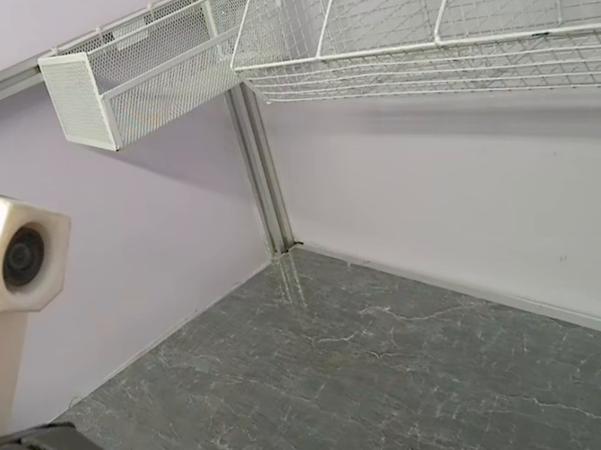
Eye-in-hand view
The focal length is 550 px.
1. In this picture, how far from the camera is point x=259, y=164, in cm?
88.9 centimetres from the camera.
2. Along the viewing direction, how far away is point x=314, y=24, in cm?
The camera is 69.2 centimetres from point x=314, y=24.
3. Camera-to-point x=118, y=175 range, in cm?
Its depth is about 73.5 centimetres.
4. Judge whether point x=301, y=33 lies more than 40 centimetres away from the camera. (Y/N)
Y
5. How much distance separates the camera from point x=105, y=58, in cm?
Maybe 67.0 centimetres.
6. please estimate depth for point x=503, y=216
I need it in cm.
Around 67.4 centimetres.
